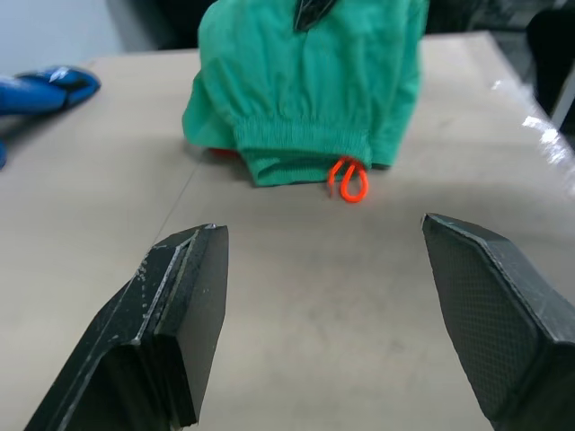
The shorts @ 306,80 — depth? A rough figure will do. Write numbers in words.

Thirty-three centimetres

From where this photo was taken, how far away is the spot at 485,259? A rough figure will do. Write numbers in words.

Seven centimetres

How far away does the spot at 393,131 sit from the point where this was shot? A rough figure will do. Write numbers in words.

Thirty-five centimetres

